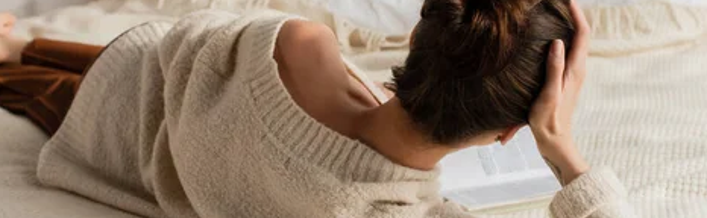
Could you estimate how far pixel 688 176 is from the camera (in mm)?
1420

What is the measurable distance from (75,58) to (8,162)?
0.27 m

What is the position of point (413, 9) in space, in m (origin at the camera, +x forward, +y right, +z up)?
(2.14, 0.11, 0.19)

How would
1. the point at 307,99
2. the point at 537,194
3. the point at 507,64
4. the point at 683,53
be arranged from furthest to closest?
the point at 683,53, the point at 537,194, the point at 307,99, the point at 507,64

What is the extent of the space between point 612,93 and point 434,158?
0.84 m

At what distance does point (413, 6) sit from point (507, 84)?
1.22 metres

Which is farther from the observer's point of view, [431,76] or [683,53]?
[683,53]

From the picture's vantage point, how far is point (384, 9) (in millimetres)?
2131

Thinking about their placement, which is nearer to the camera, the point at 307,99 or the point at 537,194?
the point at 307,99

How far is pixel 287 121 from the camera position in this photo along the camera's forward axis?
3.55 ft

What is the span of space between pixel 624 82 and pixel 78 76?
0.89 m

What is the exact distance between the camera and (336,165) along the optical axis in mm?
1060

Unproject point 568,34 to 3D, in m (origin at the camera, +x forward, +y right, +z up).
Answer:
(0.97, 0.19, 0.06)

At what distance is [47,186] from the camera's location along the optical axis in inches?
54.4

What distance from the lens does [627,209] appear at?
3.57ft

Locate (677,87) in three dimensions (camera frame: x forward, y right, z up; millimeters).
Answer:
(1830, 530, 36)

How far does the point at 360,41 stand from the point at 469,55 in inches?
46.6

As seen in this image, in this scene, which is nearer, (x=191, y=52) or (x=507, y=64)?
(x=507, y=64)

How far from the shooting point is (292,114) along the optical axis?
108 centimetres

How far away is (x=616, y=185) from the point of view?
1.08 metres

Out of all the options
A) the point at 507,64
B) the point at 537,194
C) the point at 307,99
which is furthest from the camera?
the point at 537,194

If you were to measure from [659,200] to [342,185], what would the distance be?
0.50 meters

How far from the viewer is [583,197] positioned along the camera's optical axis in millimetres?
1057
